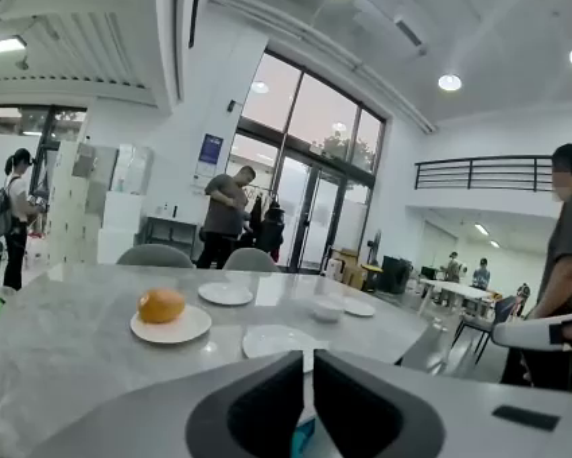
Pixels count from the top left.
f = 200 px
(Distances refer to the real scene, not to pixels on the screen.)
<question>What's the distance between the point at (403, 177) and the point at (217, 354)? A rough figure will do. Use a full sentence.</question>
<answer>The real-world distance between the point at (403, 177) and the point at (217, 354) is approximately 5.9 m.</answer>
<question>What depth does the camera see the point at (217, 354) at? A rough figure will do. Use a full sentence.</question>
<answer>The range from the camera to the point at (217, 354) is 0.3 m.</answer>
<question>From the camera's point of view, is the point at (364, 109) more than 3.6 m away?</question>
<answer>yep</answer>
<question>Tell me the distance from the viewpoint to the point at (228, 89). A rough figure will do. Use a full sentence.</question>
<answer>Along the camera's viewing axis, the point at (228, 89) is 3.2 m out.</answer>
<question>How far does the camera sit from the bun plate located at (171, 326)? A rough figure will do. Use a full sentence.</question>
<answer>Along the camera's viewing axis, the bun plate located at (171, 326) is 0.3 m out.</answer>
